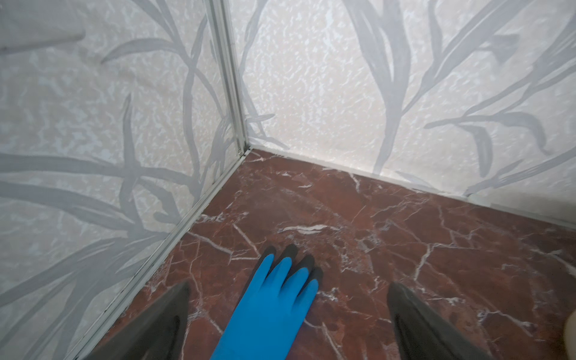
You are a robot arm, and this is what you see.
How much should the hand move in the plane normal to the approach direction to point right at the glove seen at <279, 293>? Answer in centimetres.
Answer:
Left: 1.1 centimetres, then down: 18.7 centimetres.
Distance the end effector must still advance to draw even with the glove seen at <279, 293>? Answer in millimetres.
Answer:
132 millimetres.
